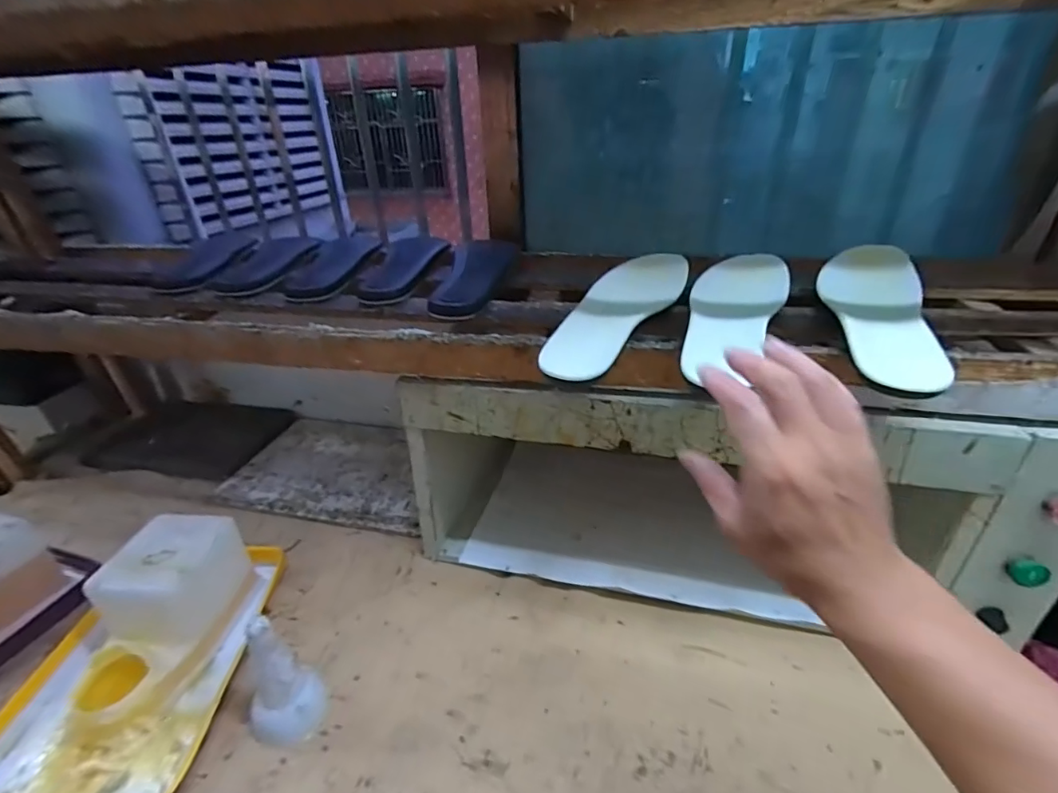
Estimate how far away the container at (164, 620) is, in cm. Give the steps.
Edges: (236, 525), (72, 721)
Real size ≈ 28.5 cm
Apparent size = √((236 − 72)² + (721 − 525)²) = 256 px
Focal length ≈ 500 px
Depth = focal length × real size / apparent size = 500 × 28.5 / 256 = 55.7 cm
